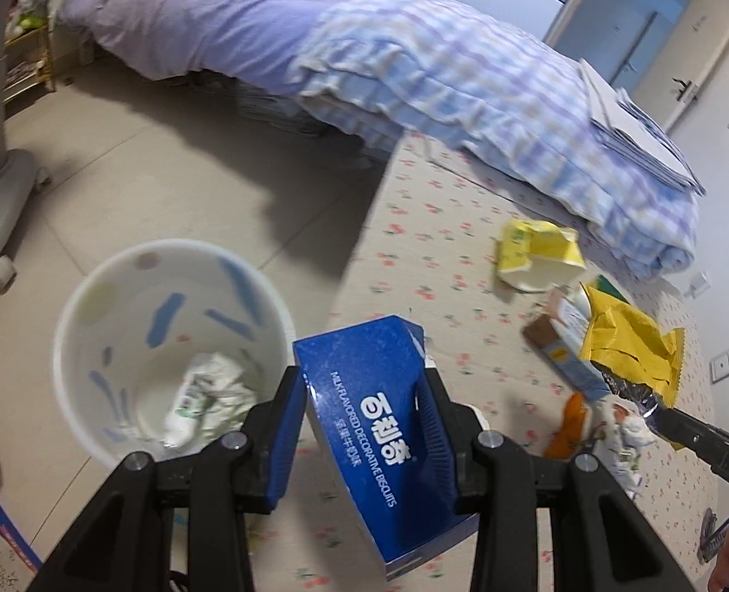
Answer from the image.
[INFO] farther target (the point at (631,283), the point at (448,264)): The point at (631,283).
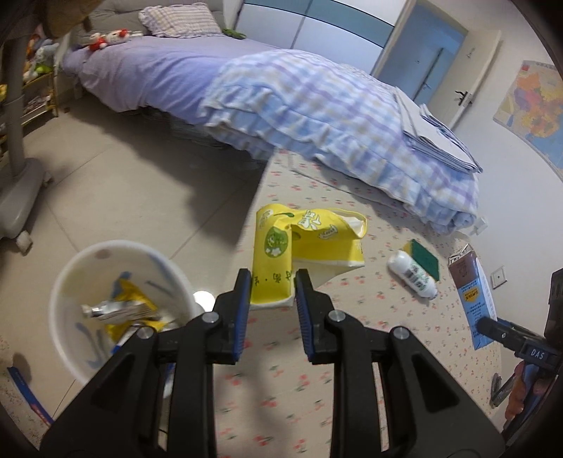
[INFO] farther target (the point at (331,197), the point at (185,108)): The point at (185,108).
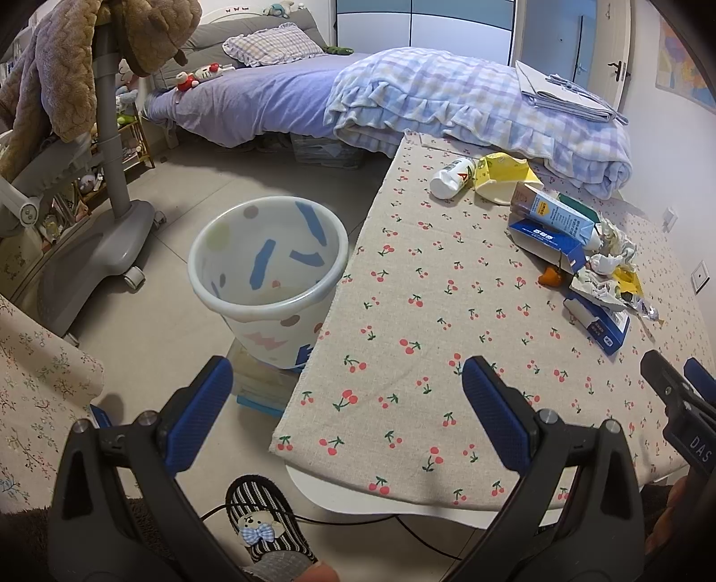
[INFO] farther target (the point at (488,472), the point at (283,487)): The point at (283,487).
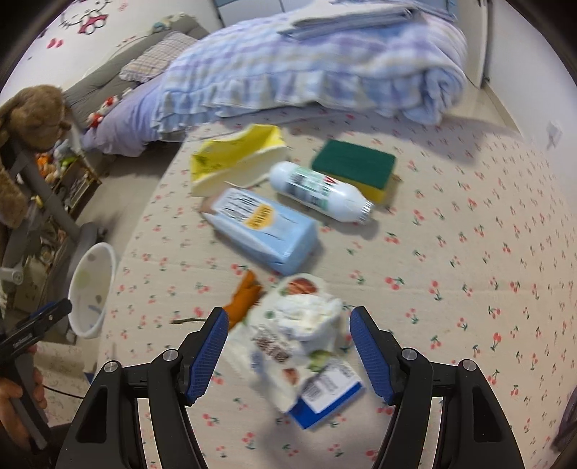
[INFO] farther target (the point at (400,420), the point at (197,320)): The point at (197,320).
